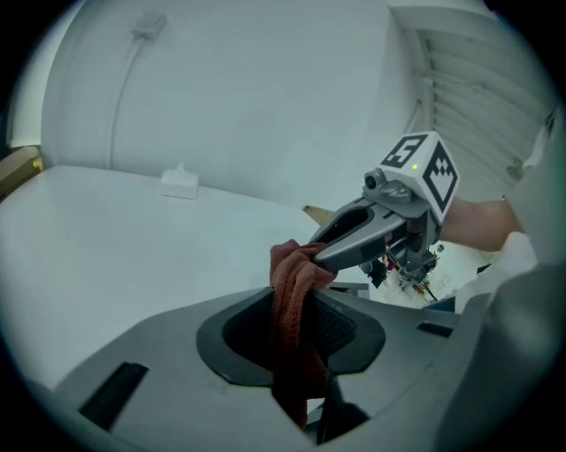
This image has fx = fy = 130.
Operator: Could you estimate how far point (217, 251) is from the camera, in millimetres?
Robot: 252 millimetres.
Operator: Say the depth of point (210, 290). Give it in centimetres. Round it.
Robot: 19 centimetres.
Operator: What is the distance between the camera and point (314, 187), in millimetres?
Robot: 864 millimetres.
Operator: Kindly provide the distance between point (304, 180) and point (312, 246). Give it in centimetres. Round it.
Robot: 70 centimetres.
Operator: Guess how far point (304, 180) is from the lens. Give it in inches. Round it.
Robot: 31 inches.
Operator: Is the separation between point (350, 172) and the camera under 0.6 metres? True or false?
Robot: False.
